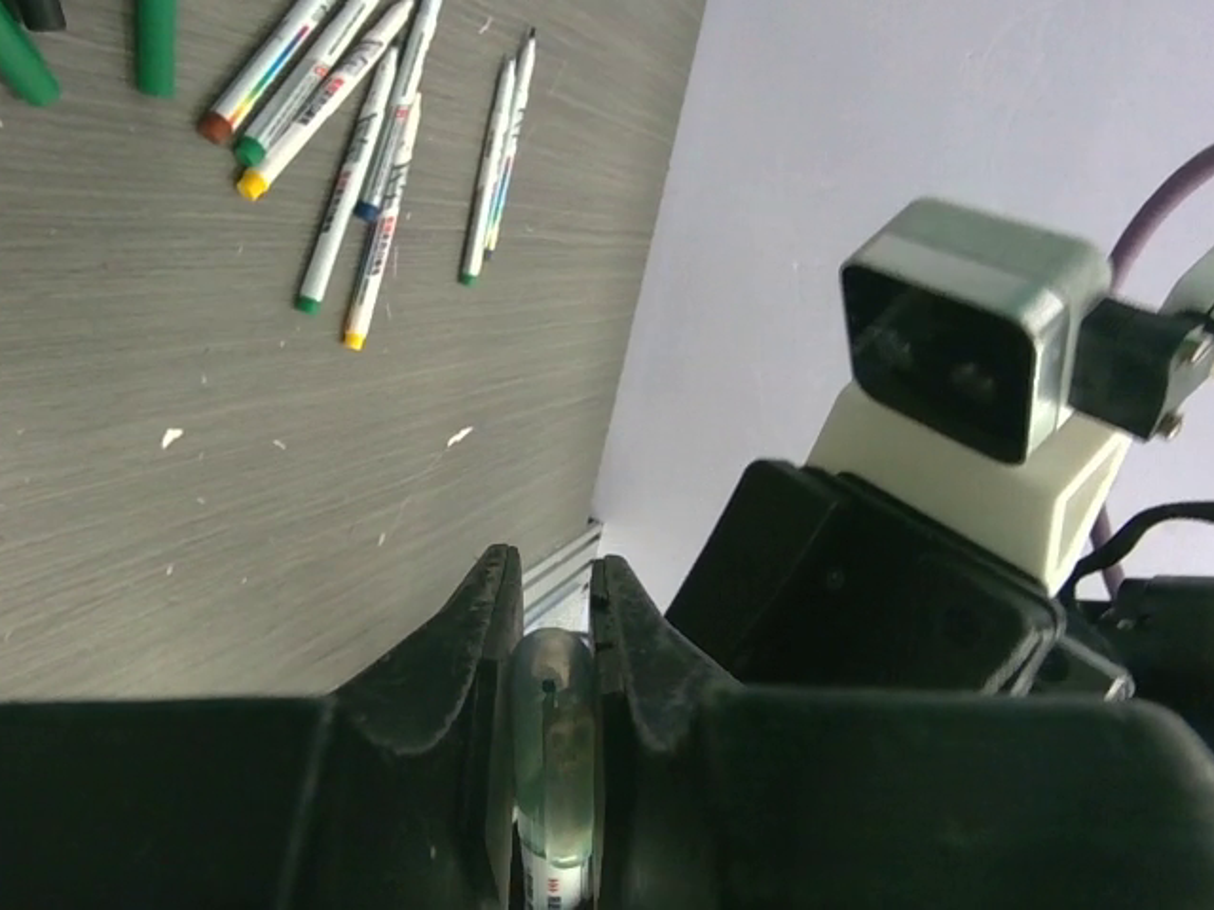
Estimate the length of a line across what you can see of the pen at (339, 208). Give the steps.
True span ≈ 12.7 cm
Endpoints: (304, 311), (394, 48)
Span in the image = √((394 - 304)² + (311 - 48)²) = 278 px
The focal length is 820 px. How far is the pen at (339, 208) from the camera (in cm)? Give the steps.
Depth = focal length × true span / span in the image = 820 × 12.7 / 278 = 37.5 cm
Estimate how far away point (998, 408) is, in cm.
15.4
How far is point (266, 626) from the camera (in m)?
0.43
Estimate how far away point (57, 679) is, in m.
0.33
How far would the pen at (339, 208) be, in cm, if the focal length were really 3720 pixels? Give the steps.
Depth = focal length × true span / span in the image = 3720 × 12.7 / 278 = 169.9 cm
